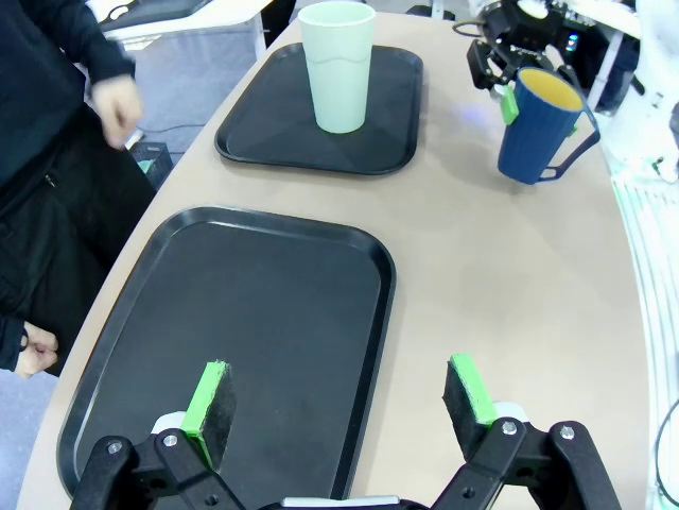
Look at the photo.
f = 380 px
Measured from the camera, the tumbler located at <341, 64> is four hundred millimetres away.
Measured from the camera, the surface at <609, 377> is three hundred one millimetres away.
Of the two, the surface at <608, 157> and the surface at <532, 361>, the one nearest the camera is the surface at <532, 361>.
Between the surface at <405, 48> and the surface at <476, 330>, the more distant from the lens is the surface at <405, 48>.
